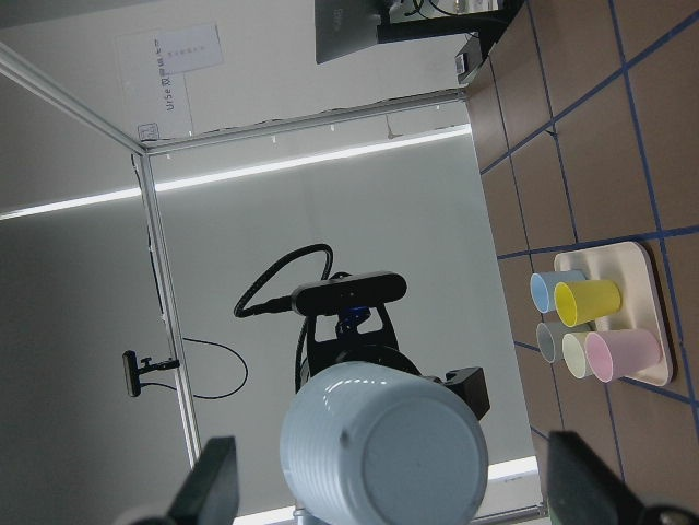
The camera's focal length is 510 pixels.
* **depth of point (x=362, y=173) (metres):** 2.34
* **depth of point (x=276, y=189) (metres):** 2.33
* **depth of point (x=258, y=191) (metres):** 2.33
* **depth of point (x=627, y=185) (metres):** 0.75
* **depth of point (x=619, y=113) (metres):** 0.73
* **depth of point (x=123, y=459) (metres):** 2.26
